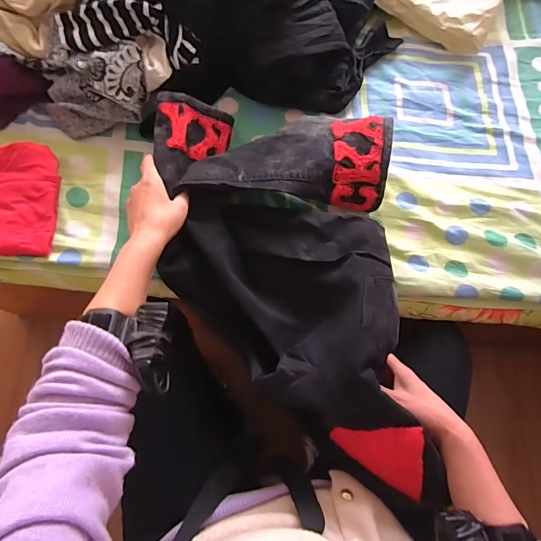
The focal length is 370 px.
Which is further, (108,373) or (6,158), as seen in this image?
(6,158)

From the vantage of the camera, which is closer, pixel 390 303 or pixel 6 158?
pixel 390 303

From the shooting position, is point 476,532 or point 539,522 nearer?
point 476,532

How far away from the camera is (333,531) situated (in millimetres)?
425

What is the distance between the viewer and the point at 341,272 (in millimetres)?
466

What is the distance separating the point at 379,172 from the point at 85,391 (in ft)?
1.496

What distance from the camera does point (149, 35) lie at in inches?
22.60

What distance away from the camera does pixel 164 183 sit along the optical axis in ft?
1.612

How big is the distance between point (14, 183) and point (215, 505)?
52.9 cm

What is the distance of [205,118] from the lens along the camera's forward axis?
56.5cm

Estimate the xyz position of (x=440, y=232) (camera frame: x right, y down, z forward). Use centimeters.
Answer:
(26.0, -5.9, 57.1)

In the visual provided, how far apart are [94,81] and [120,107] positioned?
46 mm

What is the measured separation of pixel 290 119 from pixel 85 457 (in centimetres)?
55.0

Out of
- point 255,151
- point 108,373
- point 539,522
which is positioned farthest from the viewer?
point 539,522

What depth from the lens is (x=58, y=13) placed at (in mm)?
549

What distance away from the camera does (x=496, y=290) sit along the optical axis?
0.540 meters

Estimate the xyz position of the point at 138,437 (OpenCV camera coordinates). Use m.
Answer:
(-0.199, 0.251, 0.561)

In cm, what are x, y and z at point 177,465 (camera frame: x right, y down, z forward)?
(-14.1, 29.6, 56.5)

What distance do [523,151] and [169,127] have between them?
58.1 cm

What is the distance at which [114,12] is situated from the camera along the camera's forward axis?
0.519m

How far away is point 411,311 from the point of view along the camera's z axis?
0.561m

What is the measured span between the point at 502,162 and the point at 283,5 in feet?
1.412

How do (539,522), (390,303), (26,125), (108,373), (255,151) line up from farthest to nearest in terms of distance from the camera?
(539,522) → (26,125) → (255,151) → (390,303) → (108,373)
